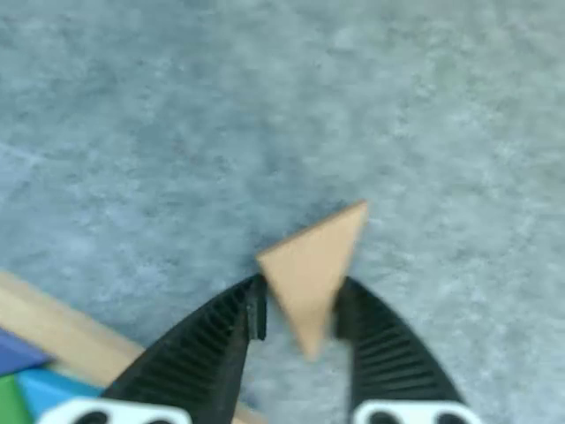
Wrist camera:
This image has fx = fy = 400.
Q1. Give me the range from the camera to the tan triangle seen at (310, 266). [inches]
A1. 4.3 in

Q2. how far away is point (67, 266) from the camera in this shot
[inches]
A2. 4.6 in

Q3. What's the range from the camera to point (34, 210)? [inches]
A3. 4.5 in

